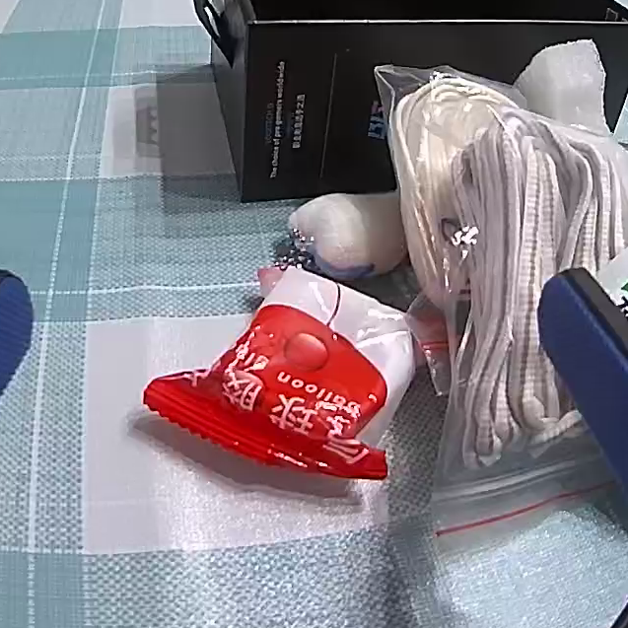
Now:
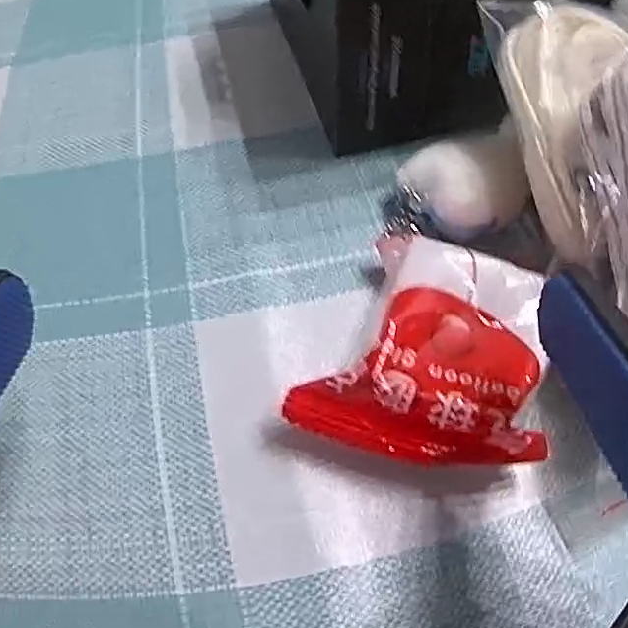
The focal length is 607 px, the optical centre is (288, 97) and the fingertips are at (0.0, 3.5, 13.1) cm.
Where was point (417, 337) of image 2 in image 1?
[272, 347]
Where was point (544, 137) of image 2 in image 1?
[418, 189]
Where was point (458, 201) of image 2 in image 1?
[339, 244]
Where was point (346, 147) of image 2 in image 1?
[252, 194]
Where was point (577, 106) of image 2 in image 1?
[451, 163]
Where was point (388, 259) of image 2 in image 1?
[266, 287]
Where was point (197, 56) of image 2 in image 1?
[136, 103]
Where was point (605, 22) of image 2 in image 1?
[497, 94]
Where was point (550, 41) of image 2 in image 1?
[437, 105]
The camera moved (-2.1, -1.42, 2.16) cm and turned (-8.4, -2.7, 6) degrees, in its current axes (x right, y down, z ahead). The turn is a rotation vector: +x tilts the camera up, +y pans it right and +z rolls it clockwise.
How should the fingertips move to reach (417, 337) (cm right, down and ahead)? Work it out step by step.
Same point in image 1: (272, 347)
Lens distortion: too large to triangulate
Estimated depth ~ 12.8 cm
Right of the camera ~ 2.9 cm
Down from the camera ~ 5.5 cm
Offset = (right, down, depth) - fingertips = (2.9, 5.5, 12.8) - (0.0, 3.5, 13.1) = (2.9, 2.0, -0.3) cm
Between the fingers? no
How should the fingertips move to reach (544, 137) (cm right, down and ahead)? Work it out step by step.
Same point in image 1: (418, 189)
Lens distortion: too large to triangulate
Estimated depth ~ 15.5 cm
Right of the camera ~ 7.0 cm
Down from the camera ~ 1.1 cm
Offset = (right, down, depth) - fingertips = (7.0, 1.1, 15.5) - (0.0, 3.5, 13.1) = (7.0, -2.4, 2.4) cm
Between the fingers? no
